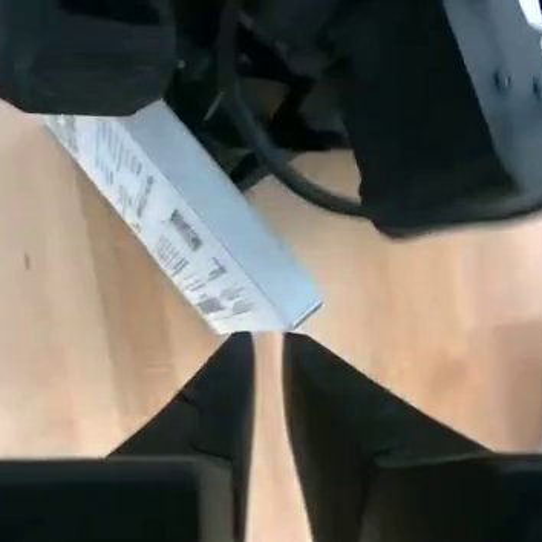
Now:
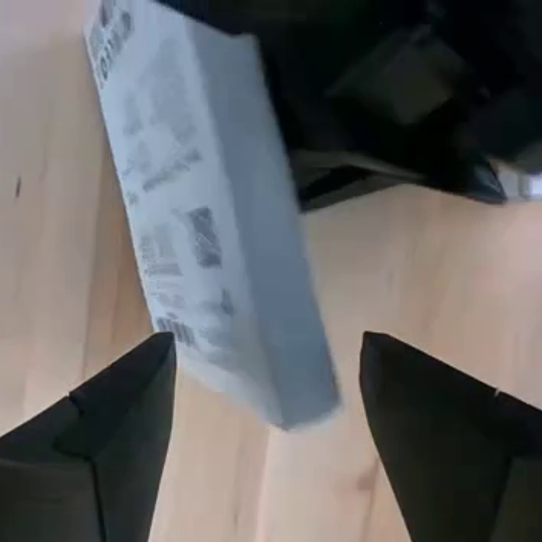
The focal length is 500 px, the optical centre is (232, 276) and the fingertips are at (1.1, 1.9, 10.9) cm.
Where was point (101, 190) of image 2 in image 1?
[91, 241]
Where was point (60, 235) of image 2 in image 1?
[68, 286]
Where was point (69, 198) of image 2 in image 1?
[67, 255]
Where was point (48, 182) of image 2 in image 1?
[48, 250]
